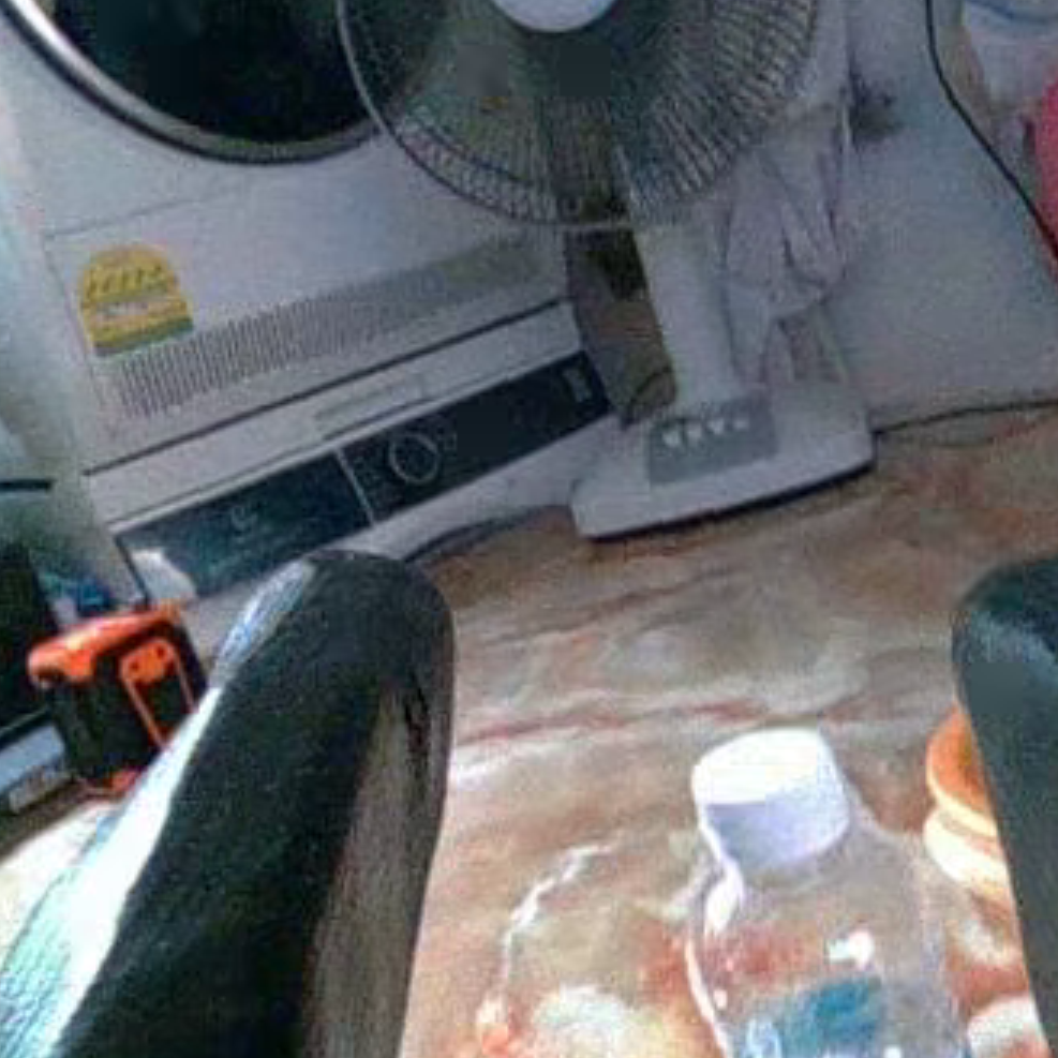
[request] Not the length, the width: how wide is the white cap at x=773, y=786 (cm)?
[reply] 3.1
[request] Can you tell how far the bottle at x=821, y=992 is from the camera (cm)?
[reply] 26.1
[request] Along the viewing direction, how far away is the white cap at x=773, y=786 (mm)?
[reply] 261
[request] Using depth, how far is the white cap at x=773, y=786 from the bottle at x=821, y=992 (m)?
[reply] 0.043
